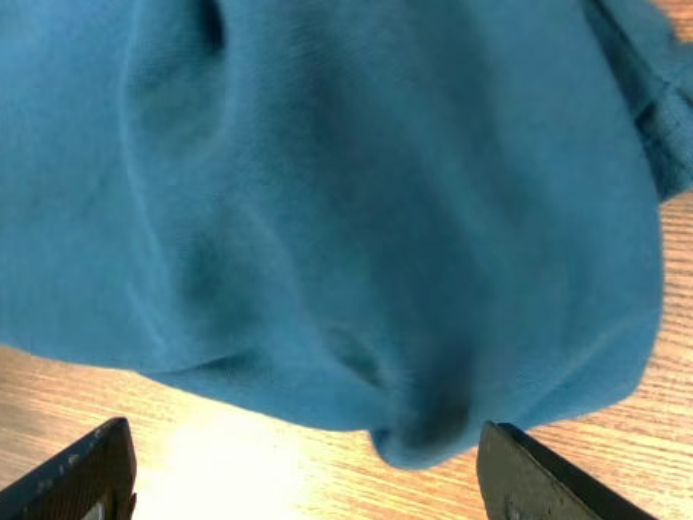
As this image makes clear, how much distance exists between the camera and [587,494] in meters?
0.066

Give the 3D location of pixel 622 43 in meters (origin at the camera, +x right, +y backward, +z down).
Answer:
(0.081, -0.150, -0.064)

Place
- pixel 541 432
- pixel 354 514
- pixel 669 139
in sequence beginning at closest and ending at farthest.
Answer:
pixel 669 139 → pixel 541 432 → pixel 354 514

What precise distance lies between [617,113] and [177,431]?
0.677 ft

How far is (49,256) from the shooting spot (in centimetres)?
17.9

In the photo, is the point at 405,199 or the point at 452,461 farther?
the point at 452,461

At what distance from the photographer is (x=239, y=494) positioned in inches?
8.24

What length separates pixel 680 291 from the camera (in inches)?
6.30

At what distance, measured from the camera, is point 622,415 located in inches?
6.58

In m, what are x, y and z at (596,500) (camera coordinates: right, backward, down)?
(0.032, -0.065, 0.031)

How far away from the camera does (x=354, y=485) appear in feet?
0.638

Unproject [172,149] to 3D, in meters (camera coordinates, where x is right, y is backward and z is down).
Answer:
(-0.056, -0.155, -0.035)

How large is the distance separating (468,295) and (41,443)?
8.88 inches

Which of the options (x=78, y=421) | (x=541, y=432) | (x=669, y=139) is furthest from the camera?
(x=78, y=421)

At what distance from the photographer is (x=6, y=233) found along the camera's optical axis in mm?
182

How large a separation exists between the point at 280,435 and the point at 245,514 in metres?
0.042

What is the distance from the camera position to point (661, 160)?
152 mm

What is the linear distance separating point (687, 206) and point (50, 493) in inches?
7.07

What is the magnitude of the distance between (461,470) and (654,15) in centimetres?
16.0

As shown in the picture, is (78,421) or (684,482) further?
(78,421)

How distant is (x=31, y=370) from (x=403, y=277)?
0.202 meters

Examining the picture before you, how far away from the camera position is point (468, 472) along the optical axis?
0.182 m

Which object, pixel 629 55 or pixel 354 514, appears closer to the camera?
pixel 629 55
